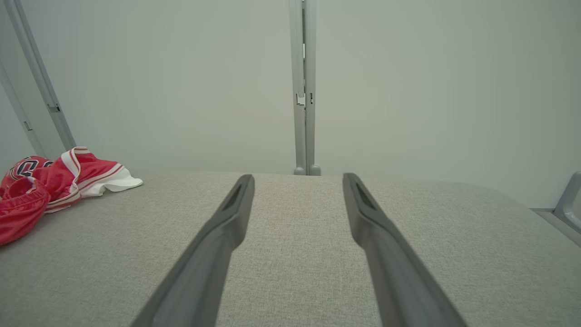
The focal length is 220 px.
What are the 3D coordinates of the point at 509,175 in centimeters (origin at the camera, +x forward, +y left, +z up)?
(73.7, -74.6, -4.2)

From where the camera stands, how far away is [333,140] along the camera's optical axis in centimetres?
76.1

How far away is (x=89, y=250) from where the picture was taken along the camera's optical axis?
0.288m

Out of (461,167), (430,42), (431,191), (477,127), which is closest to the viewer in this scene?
(431,191)

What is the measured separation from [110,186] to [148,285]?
280 millimetres

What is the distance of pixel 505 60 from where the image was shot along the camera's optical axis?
23.68 inches

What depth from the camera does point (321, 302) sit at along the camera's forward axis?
22.0 cm

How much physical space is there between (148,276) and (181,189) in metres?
0.205

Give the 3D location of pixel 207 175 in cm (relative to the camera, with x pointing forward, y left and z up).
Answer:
(49.7, 18.9, -3.0)

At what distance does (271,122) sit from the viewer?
748 mm

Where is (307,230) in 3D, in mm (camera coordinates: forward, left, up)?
(311, -23, -95)

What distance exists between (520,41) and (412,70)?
0.292 metres

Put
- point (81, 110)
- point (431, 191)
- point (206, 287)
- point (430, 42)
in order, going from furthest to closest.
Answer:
point (81, 110), point (430, 42), point (431, 191), point (206, 287)

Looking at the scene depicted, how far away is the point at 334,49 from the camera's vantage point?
0.647 meters

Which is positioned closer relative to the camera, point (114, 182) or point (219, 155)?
point (114, 182)

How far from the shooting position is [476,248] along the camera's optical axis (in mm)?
280

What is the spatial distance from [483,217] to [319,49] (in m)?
0.567

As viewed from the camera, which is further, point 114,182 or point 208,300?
point 114,182

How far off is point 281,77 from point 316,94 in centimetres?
12.3

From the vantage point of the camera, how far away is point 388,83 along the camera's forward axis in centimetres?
66.8

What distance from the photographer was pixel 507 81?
24.50 inches

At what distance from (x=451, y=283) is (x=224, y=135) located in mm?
725

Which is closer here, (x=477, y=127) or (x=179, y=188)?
(x=179, y=188)
